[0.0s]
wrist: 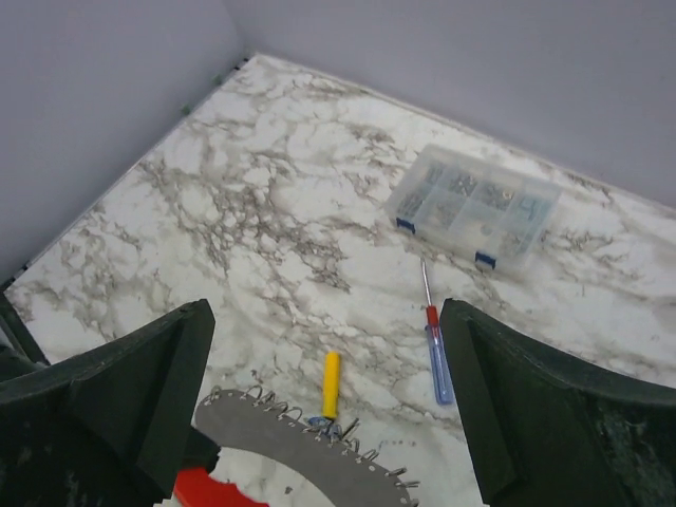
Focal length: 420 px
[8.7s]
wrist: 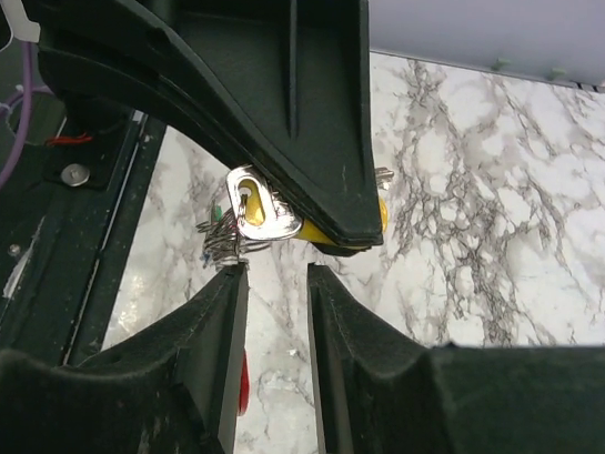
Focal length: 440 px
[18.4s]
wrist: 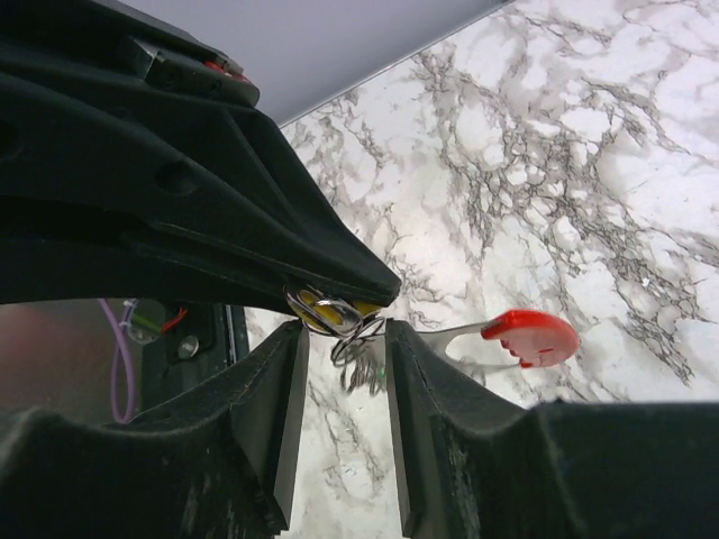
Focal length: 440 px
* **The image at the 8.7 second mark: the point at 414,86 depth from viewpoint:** 66cm
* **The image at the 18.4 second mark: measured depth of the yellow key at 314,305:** 13cm
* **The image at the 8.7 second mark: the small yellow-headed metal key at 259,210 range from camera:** 13cm
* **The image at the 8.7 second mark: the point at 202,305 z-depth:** 10cm
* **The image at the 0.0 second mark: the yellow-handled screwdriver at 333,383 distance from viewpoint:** 52cm
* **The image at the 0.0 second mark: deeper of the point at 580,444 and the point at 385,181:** the point at 385,181
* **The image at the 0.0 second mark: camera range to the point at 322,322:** 58cm
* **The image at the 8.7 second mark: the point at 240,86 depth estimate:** 13cm
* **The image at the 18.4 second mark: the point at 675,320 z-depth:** 36cm
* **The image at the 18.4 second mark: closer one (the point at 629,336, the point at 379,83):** the point at 629,336
